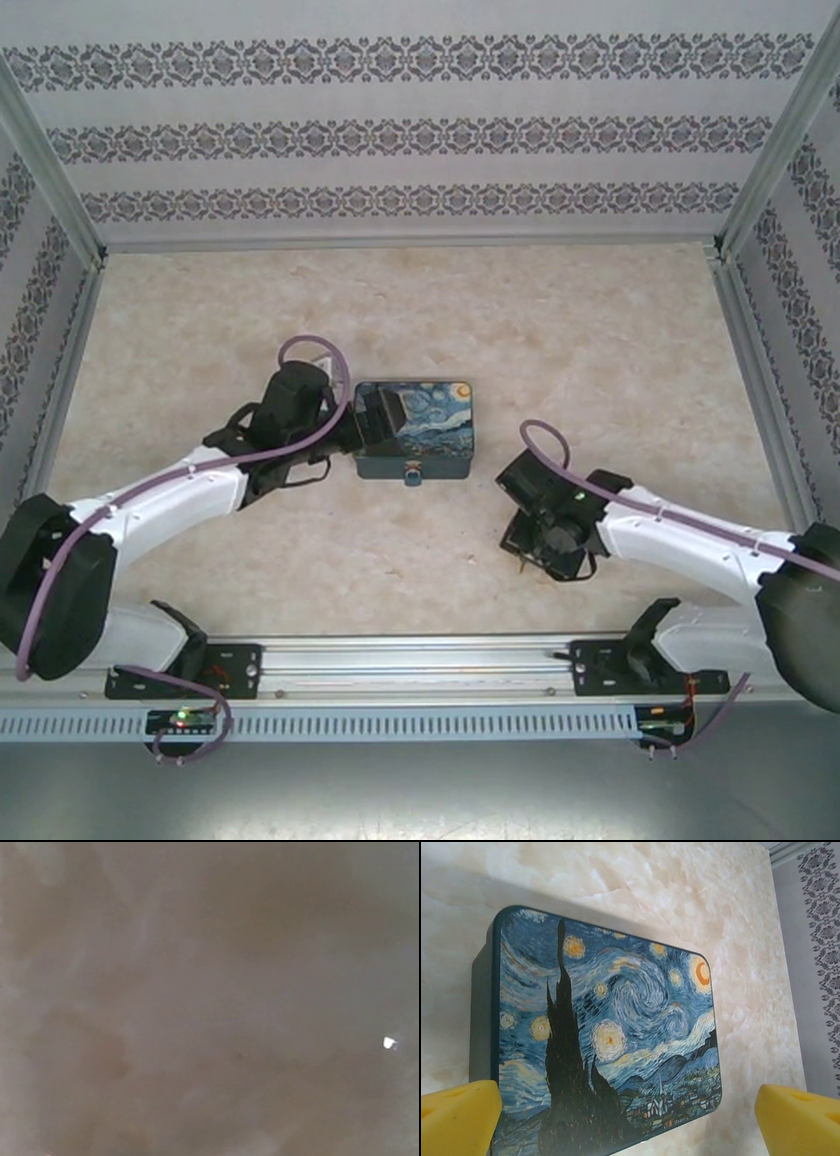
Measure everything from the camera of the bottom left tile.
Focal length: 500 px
viewer distance to the spot at pixel (113,871) - 8cm
depth reading for the spot at pixel (10,938) - 8cm
3D dist the spot at pixel (331,940) to the spot at pixel (81,865) - 4cm
depth at the spot at pixel (243,1089) - 9cm
the spot at pixel (316,855) depth (from camera) - 8cm
